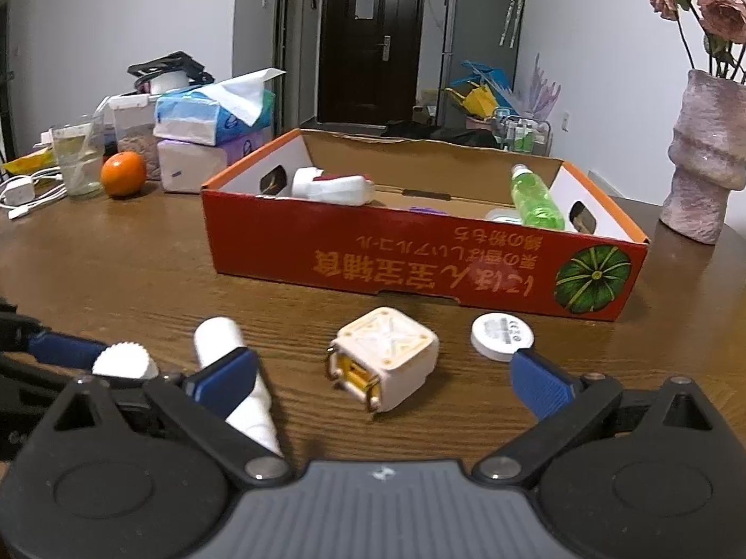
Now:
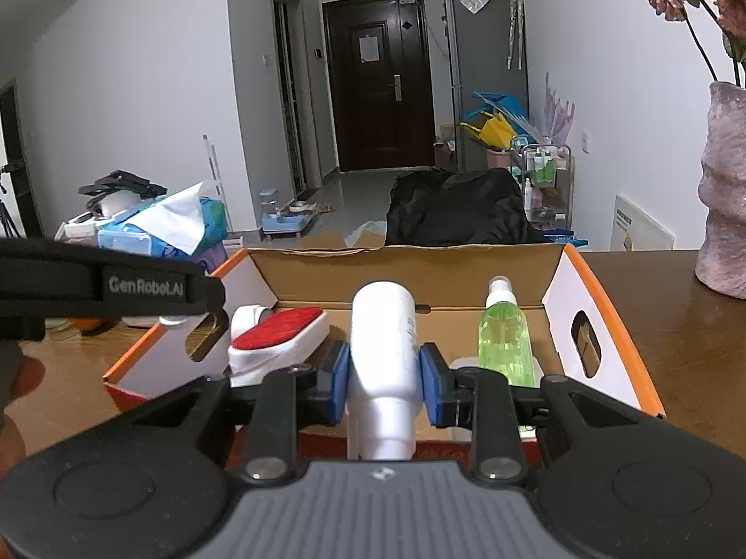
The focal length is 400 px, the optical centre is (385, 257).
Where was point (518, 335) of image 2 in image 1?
[541, 196]
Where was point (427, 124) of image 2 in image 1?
[409, 87]
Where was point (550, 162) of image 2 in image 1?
[529, 134]
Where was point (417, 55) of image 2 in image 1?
[410, 19]
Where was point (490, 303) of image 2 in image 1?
[516, 174]
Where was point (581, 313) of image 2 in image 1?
[577, 203]
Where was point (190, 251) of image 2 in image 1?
[250, 124]
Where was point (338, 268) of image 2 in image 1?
[379, 154]
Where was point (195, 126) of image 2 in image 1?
hidden
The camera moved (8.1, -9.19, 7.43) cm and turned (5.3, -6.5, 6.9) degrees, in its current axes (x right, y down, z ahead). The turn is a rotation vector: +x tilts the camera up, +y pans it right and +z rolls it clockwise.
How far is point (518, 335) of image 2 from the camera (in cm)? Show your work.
Match in image 1: (541, 196)
Lens distortion: too large to triangulate
Depth by eye ≈ 22.6 cm
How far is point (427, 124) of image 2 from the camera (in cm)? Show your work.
Match in image 1: (409, 87)
Lens distortion: too large to triangulate
Depth by eye ≈ 443.2 cm
